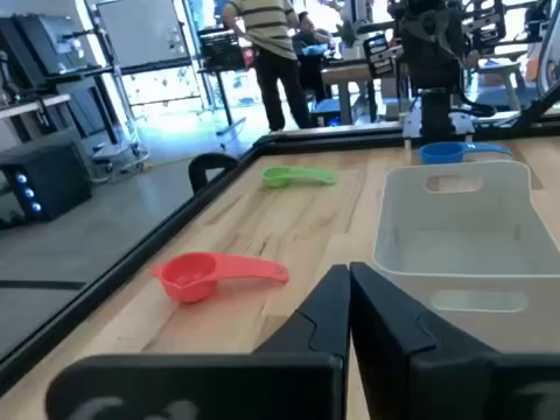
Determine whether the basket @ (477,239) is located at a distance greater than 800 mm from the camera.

no

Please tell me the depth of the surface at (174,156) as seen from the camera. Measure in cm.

456.7

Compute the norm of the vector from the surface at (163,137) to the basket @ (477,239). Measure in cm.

505.2

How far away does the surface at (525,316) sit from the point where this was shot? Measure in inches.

9.3

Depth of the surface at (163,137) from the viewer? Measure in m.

5.050

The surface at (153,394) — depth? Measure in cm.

3.7

